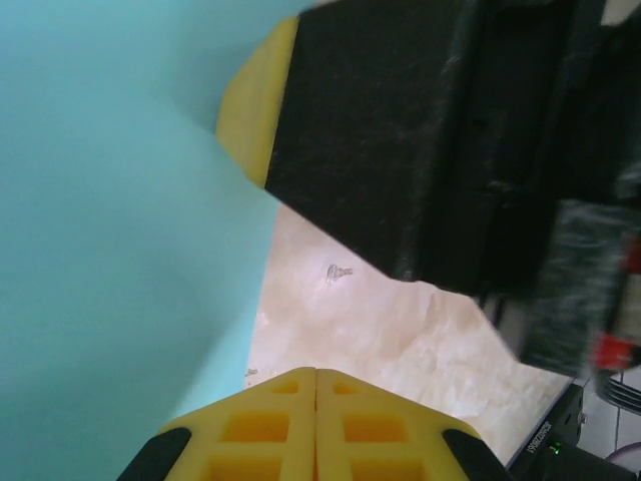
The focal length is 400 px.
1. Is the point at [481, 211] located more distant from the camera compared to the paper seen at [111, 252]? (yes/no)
no
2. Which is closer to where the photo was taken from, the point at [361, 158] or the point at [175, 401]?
the point at [361, 158]
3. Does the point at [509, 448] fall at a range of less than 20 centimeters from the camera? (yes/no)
no
